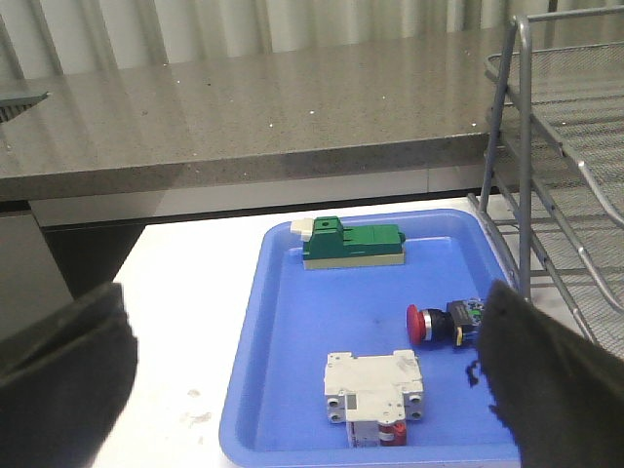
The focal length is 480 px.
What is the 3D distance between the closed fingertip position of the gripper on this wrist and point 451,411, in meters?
0.314

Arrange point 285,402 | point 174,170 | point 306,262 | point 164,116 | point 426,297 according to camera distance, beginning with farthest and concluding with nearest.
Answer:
point 164,116 > point 174,170 > point 306,262 > point 426,297 > point 285,402

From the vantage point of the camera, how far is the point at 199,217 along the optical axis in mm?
704

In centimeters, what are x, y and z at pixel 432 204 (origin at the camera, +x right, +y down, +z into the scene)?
(16.4, -1.4, 65.7)

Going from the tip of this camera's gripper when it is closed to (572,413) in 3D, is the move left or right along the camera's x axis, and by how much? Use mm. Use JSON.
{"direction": "right", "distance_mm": 40}

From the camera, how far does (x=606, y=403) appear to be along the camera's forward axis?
70 millimetres

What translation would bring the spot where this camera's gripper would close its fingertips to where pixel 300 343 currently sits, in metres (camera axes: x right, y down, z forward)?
(-0.011, 0.092, 0.348)

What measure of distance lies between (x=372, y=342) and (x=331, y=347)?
0.128ft

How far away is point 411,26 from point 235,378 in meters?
0.962

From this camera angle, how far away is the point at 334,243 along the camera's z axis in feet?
1.788

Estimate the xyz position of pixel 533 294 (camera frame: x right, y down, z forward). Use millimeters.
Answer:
(223, 81, 487)

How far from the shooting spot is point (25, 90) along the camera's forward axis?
3.657ft

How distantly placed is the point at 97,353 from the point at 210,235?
0.580m

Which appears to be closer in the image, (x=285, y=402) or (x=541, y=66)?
(x=285, y=402)

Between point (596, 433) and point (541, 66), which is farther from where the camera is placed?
point (541, 66)

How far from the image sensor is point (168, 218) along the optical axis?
27.77 inches

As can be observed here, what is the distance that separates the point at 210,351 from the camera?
47.4cm

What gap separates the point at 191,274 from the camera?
587mm

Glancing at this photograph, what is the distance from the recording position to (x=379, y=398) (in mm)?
360

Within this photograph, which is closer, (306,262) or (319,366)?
(319,366)

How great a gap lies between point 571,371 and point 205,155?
626 millimetres

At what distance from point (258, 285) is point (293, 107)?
381mm

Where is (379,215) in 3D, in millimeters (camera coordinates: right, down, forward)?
(83, 2, 593)

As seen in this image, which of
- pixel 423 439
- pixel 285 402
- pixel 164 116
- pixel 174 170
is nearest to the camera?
pixel 423 439

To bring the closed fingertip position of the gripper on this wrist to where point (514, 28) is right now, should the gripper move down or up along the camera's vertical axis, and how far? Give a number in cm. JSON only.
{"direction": "up", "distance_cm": 19.4}

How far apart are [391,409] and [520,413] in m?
0.281

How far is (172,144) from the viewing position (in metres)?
0.712
